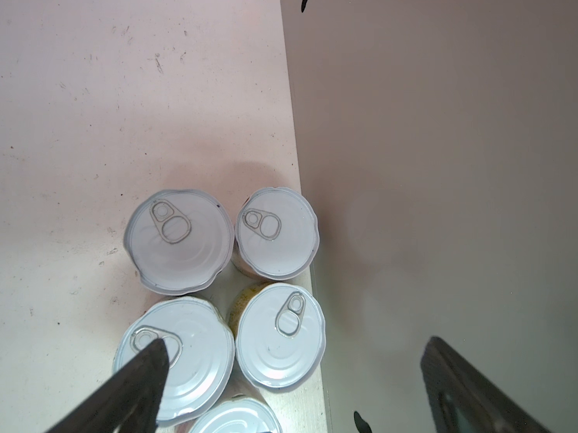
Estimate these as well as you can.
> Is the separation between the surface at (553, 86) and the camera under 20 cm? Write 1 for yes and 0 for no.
1
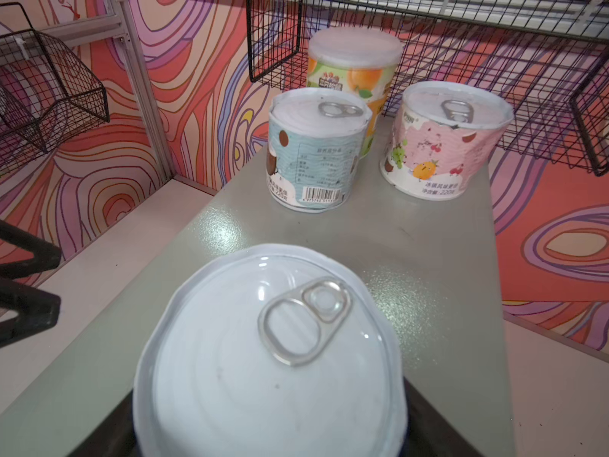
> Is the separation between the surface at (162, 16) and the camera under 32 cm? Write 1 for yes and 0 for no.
0
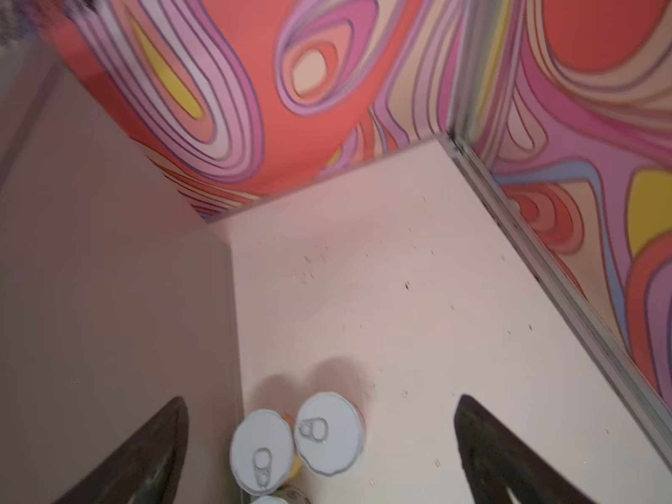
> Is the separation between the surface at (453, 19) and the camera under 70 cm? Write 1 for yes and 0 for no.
1
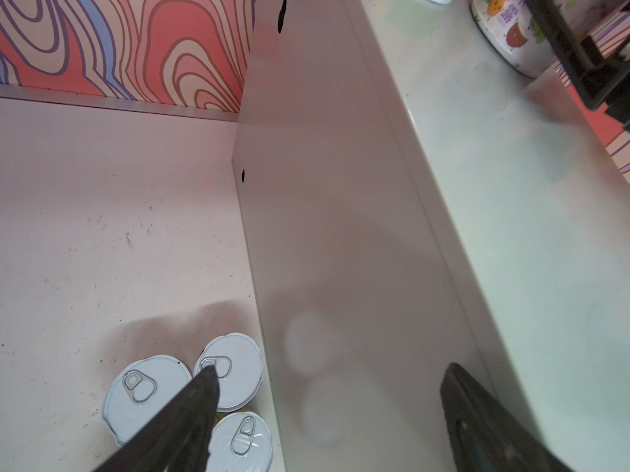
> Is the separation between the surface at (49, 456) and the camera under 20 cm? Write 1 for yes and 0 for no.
0
